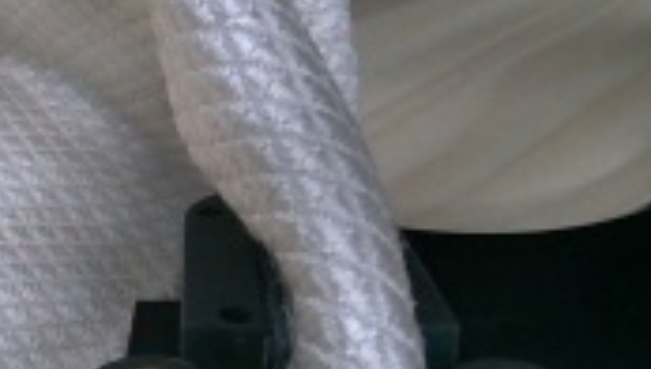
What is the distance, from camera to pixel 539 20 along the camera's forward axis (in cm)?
20.5

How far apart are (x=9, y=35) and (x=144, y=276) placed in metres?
0.05

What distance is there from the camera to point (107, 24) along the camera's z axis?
0.350 ft

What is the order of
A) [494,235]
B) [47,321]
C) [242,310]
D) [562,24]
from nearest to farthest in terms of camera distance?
[242,310] < [47,321] < [494,235] < [562,24]

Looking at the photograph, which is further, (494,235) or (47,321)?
(494,235)

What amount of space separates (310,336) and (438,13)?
13.9 cm

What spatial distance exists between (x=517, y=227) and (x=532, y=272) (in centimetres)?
2.3

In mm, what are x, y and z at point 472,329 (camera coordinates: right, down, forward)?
(20, 20, 115)

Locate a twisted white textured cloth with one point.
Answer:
(167, 54)

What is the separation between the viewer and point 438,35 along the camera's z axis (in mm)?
193

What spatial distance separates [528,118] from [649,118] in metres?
0.03

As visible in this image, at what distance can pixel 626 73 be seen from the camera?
19.9 centimetres

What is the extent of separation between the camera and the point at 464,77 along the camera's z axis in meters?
0.19

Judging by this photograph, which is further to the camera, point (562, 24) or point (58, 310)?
point (562, 24)

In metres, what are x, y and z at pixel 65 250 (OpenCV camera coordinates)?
(-0.036, 0.009, 0.109)

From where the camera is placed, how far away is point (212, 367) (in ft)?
0.25

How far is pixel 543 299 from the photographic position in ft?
0.44

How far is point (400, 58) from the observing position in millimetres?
185
